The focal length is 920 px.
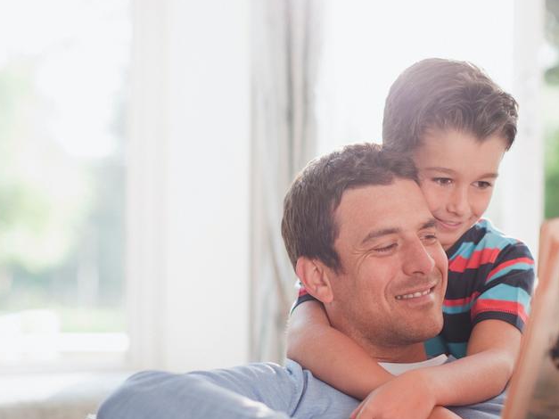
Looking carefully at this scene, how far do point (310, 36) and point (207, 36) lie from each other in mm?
391

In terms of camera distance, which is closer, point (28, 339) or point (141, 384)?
point (141, 384)

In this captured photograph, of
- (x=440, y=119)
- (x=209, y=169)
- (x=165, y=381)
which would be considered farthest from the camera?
(x=209, y=169)

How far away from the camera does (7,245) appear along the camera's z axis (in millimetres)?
3539

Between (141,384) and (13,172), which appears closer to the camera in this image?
(141,384)

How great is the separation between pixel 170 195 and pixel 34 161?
556 millimetres

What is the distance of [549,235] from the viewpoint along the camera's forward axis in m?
0.94

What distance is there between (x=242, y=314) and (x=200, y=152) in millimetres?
625

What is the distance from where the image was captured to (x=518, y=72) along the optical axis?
3867 mm

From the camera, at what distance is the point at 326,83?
11.5ft

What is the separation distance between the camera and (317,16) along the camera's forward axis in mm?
3468

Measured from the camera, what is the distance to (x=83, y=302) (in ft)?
12.0

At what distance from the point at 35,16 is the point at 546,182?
6.76 m

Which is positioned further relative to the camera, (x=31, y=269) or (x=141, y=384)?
(x=31, y=269)

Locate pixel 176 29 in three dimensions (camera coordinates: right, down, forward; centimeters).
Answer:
(-39, -69, 354)

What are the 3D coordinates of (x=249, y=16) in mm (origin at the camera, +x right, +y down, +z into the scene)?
(-113, -725, 3475)

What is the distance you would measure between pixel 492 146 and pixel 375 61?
2148mm

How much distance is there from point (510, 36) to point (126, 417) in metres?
3.16

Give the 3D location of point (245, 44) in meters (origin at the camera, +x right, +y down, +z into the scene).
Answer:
(-0.13, -0.62, 3.47)

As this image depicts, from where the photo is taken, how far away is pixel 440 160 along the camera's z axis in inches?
64.1

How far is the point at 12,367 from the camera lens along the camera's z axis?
348cm

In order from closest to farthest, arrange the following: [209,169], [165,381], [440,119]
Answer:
[165,381], [440,119], [209,169]

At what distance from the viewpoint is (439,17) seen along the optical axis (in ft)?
12.8
